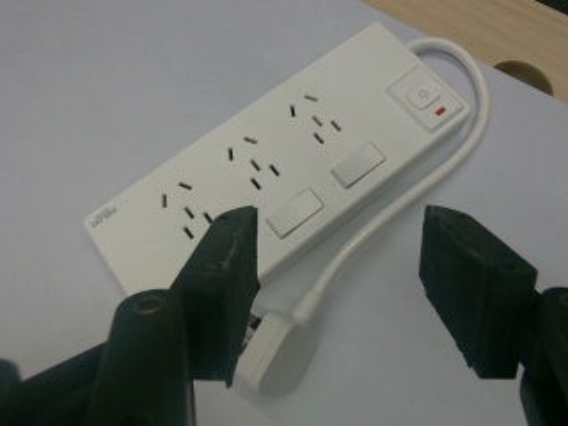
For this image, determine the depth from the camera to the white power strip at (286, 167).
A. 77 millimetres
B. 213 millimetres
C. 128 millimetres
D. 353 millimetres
B.
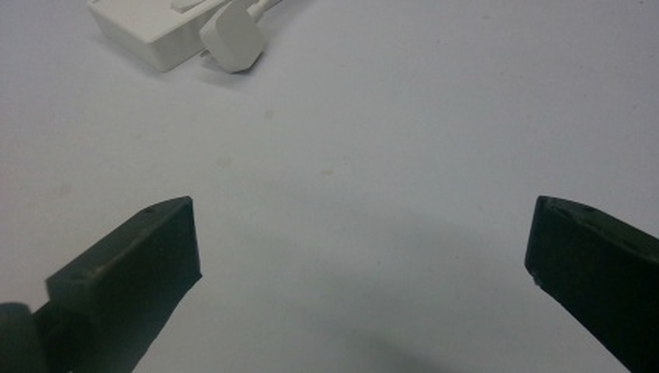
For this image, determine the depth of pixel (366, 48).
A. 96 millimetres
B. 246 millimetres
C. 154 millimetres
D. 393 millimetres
B.
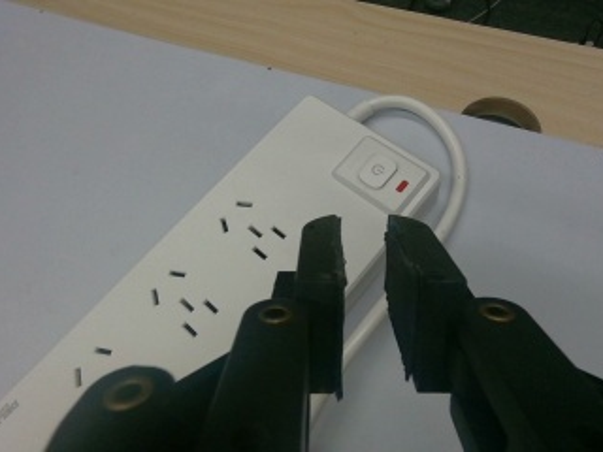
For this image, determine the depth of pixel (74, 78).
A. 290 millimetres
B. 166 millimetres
A.
